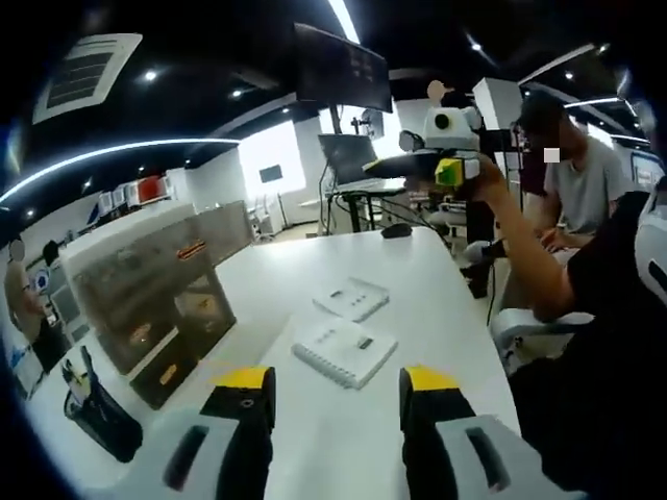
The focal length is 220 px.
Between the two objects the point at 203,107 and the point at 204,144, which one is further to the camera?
the point at 204,144

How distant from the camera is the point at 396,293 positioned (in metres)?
0.36

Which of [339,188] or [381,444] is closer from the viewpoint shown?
[381,444]

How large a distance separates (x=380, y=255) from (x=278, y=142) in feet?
15.88

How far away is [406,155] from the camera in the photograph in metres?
0.25

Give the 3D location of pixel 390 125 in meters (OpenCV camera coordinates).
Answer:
(1.067, -2.800, 3.715)

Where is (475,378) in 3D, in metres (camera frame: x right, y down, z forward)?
(0.143, 0.118, 0.172)

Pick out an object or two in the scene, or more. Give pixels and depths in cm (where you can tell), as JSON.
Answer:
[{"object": "translucent drawer organiser", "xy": [156, 281], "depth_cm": 13.6}, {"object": "mouse", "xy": [396, 230], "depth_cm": 63.4}, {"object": "seated person", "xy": [584, 188]}, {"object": "black pen holder", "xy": [98, 413]}, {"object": "white desk", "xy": [438, 281], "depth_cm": 36.2}]

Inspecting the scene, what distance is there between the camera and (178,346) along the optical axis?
0.754 feet

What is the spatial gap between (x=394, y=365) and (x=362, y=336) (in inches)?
2.38

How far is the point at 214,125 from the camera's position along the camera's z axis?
332.1cm

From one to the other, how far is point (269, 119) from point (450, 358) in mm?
5207

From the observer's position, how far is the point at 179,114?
231.2 cm

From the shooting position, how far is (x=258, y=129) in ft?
13.66

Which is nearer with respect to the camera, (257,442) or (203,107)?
(257,442)

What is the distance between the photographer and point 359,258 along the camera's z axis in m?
0.53

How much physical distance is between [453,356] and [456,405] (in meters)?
0.18

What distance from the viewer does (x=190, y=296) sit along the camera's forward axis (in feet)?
0.87
